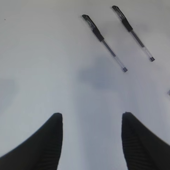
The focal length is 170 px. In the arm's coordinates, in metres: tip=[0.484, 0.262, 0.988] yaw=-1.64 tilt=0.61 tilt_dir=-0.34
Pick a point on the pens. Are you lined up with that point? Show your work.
Pens: at (105, 42)
Spot straight below the gripper: (69, 120)
Offset right in the picture ≈ 0.071 m
Offset up in the picture ≈ 0.162 m
Picture right, in the arm's axes = (cos(yaw), sin(yaw)) = (cos(-1.64), sin(-1.64)) = (-0.069, -0.998)
Picture up, in the arm's axes = (-sin(yaw), cos(yaw)) = (0.998, -0.069)
Move = offset right × picture right + offset up × picture up = 0.071 × (-0.069, -0.998) + 0.162 × (0.998, -0.069) = (0.157, -0.082) m
Target = tip + move = (0.484, 0.262) + (0.157, -0.082) = (0.641, 0.180) m
Distance to move = √(0.157² + (-0.082)²) = 0.177 m
Lined up (within 0.02 m)? 0.177 ≥ 0.02, so no
